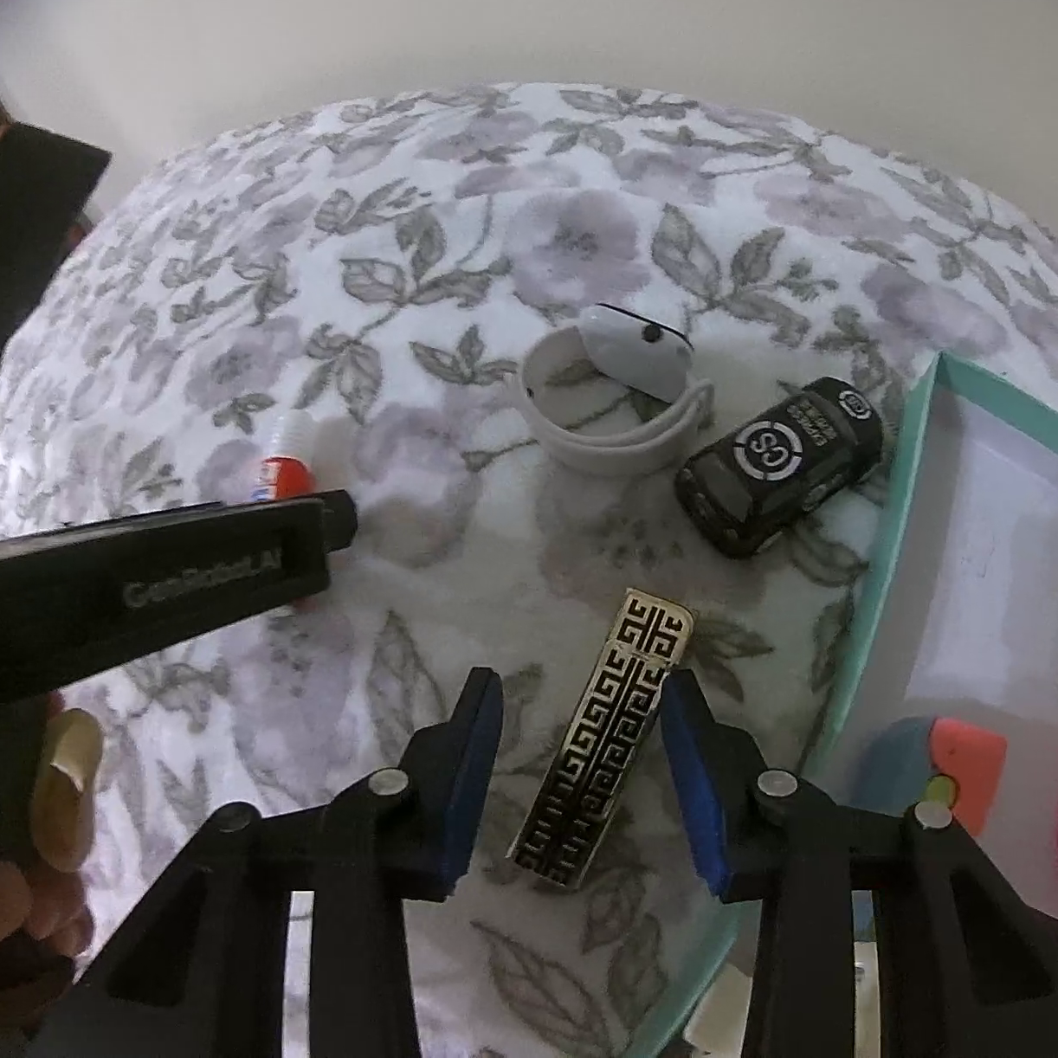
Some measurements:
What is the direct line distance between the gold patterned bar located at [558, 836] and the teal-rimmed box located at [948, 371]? 183 millimeters
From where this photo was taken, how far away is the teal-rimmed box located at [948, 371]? 138 millimeters
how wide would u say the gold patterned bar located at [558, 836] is 18 millimeters
